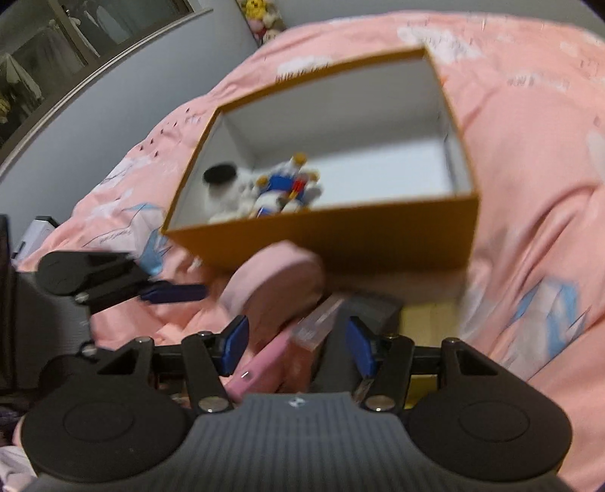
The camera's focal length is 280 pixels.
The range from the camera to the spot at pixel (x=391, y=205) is 178 mm.
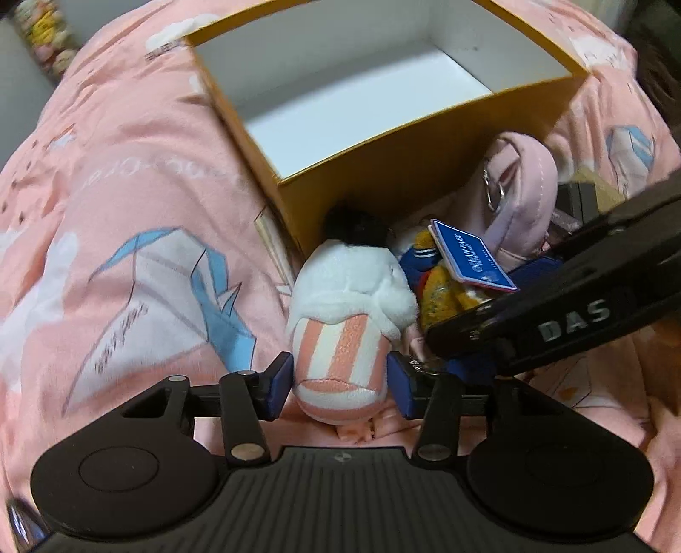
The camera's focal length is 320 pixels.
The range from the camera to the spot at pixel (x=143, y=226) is 150 mm.
